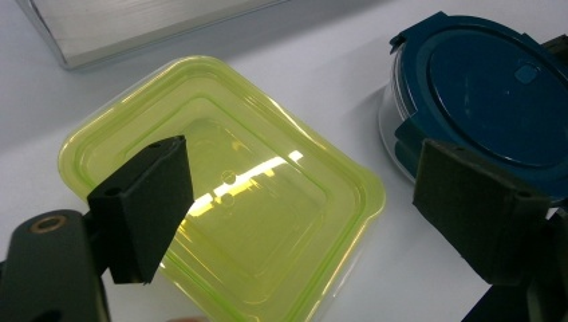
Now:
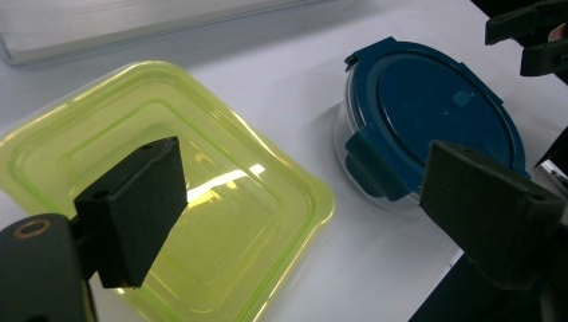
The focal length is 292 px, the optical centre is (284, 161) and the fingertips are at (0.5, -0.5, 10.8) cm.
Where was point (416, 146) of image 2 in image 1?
[474, 131]
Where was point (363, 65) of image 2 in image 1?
[411, 45]
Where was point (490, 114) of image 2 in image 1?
[561, 91]
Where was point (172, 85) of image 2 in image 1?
[214, 78]
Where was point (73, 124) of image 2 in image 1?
[123, 124]
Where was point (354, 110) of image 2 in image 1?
[403, 95]
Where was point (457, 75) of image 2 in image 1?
[520, 49]
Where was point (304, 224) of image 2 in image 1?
[354, 217]
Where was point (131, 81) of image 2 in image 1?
[175, 78]
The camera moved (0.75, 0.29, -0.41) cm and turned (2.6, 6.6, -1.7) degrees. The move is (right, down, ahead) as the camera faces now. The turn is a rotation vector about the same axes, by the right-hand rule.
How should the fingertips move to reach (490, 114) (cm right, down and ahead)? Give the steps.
In image 1: (561, 91)
Lens distortion: small
With the camera's turn undone = (561, 91) rotated by (-2.6, -6.6, 1.7) degrees = (503, 118)
Parallax in x = 503 − 490 = 13 px
Pixels from centre = 503 − 284 = 219 px
Depth = (focal length × move right − pixels from centre × move ahead) / parallax = (292 × 0.75 − 219 × (-0.41)) / 13 = (219 − (-89.79)) / 13 = 308.79 / 13 = 23.8 cm
Right of the camera ≈ 17.1 cm
Down from the camera ≈ -3.8 cm
From the fingertips = (right, down, depth) − fingertips = (17.1, -3.8, 23.8) − (0.5, -0.5, 10.8) = (16.6, -3.3, 13.0) cm
Would the fingertips close on that exact spot? no
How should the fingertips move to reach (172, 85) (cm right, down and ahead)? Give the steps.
In image 1: (214, 78)
Lens distortion: small
With the camera's turn undone = (214, 78) rotated by (-2.6, -6.6, 1.7) degrees = (181, 87)
Parallax in x = 181 − 172 = 9 px, too small to triangulate
Estimated depth ≈ 18.5 cm
Right of the camera = (x − centre x) × depth / focal length = (172 − 284) × 18.5 / 292 = -7.1 cm
Down from the camera = (y − centre y) × depth / focal length = (85 − 161) × 18.5 / 292 = -4.8 cm
From the fingertips = (right, down, depth) − fingertips = (-7.1, -4.8, 18.5) − (0.5, -0.5, 10.8) = (-7.6, -4.3, 7.7) cm
Would the fingertips close on that exact spot? no
